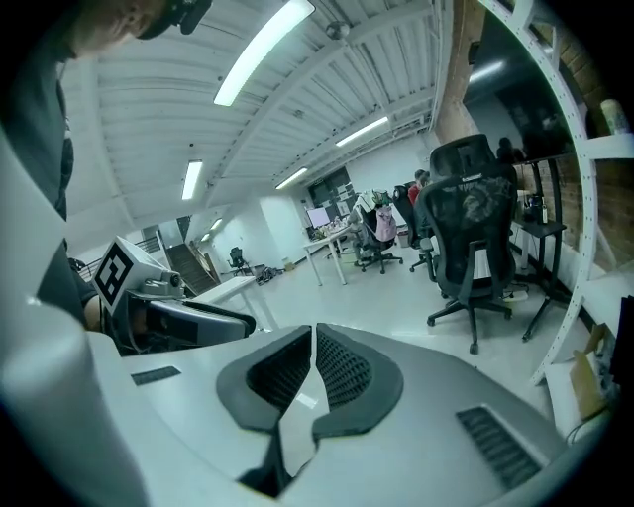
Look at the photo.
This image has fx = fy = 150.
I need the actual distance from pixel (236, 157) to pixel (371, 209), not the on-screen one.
2.45 meters.
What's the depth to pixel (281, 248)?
4.41 meters.
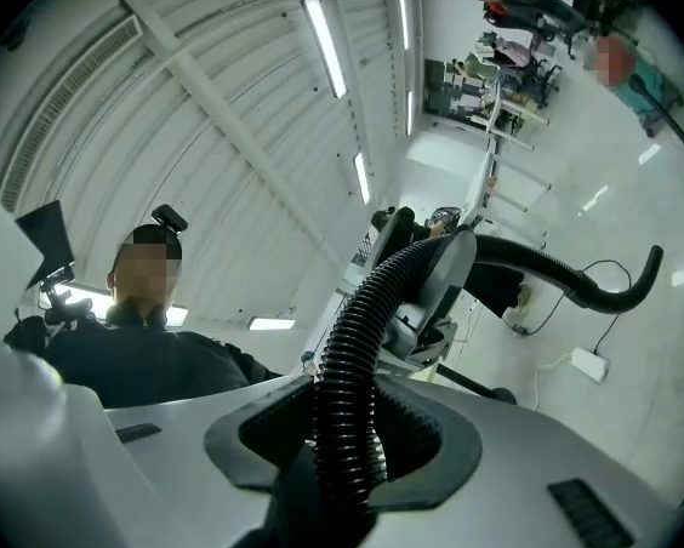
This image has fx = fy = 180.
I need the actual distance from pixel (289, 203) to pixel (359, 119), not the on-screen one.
2.01 meters.
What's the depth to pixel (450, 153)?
4.01 meters.
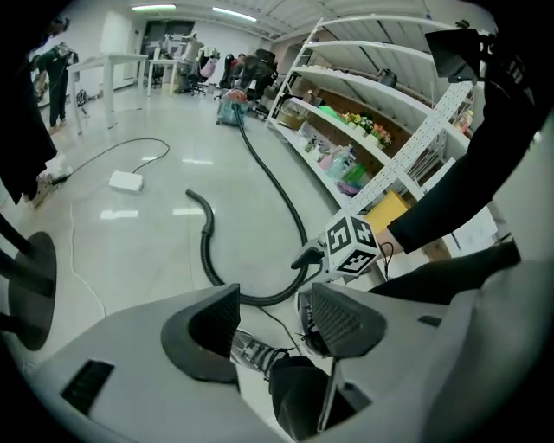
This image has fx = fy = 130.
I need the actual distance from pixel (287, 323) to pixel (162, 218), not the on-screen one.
0.71 meters.
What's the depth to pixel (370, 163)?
1.27 meters.
